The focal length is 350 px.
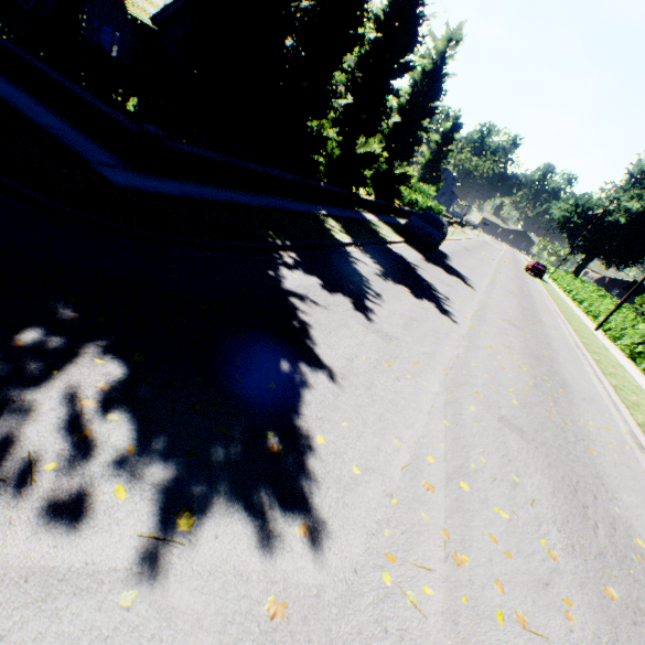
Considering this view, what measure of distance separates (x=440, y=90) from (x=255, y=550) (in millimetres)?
24283

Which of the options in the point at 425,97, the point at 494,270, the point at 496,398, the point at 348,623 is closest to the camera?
the point at 348,623

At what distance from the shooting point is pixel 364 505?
123 inches

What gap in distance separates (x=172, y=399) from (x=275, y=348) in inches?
62.9

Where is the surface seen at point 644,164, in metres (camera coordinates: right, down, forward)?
(54.39, -26.70, 59.21)

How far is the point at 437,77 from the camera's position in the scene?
19.8 meters

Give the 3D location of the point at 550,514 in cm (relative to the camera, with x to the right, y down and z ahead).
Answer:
(273, 229, 429)

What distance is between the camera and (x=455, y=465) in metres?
4.21

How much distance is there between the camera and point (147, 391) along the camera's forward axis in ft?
10.1

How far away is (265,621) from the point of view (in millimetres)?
2120

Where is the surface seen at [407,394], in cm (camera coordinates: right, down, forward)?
(122, 102, 511)

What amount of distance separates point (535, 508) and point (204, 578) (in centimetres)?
390

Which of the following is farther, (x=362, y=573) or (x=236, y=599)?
(x=362, y=573)

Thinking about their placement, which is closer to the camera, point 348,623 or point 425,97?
point 348,623

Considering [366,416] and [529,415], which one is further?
[529,415]

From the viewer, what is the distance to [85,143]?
7.60m

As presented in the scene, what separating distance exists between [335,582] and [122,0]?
26060mm

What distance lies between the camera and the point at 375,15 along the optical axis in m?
14.7

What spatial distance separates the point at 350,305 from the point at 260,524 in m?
4.88

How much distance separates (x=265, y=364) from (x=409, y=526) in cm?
218

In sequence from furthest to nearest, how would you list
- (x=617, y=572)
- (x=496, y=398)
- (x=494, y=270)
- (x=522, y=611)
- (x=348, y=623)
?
(x=494, y=270) > (x=496, y=398) > (x=617, y=572) > (x=522, y=611) > (x=348, y=623)

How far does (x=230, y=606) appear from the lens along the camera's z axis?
2.10 meters

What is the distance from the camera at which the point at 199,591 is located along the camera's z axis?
6.86ft
